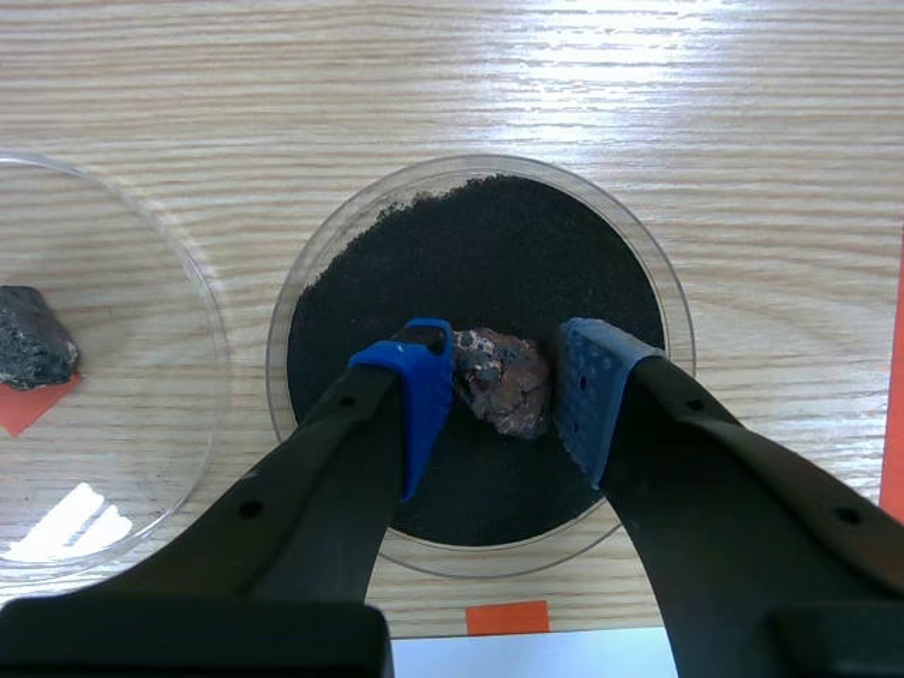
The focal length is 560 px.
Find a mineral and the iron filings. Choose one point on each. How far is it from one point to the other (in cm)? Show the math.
Mineral: pixel (504, 383), depth ≈ 13.9 cm
Iron filings: pixel (468, 260), depth ≈ 12.5 cm
Offset in the image plane ≈ 3.0 cm
Depth offset = 13.9 - 12.5 = 1.4 cm
Distance = √(offset in the image plane² + depth offset²) = √(3.0² + 1.4²) = 3.3 cm
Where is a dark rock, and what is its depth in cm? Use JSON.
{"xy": [33, 341], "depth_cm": 10.8}
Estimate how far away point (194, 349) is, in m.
0.127
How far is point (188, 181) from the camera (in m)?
0.123
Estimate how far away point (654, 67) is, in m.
0.124
